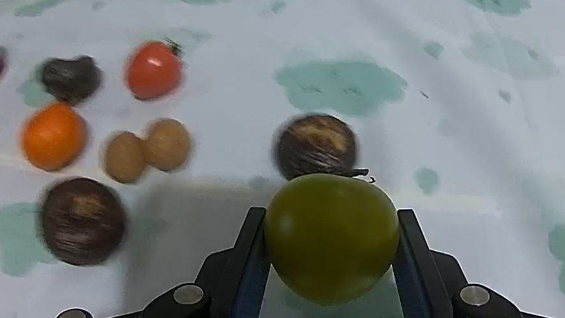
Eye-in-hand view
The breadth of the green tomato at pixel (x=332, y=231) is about 3.5 centimeters.
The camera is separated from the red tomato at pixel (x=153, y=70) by 20.4 centimeters.
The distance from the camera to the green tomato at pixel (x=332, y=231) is 9.7 centimeters.
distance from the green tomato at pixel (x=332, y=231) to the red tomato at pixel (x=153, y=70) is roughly 15.4 centimeters
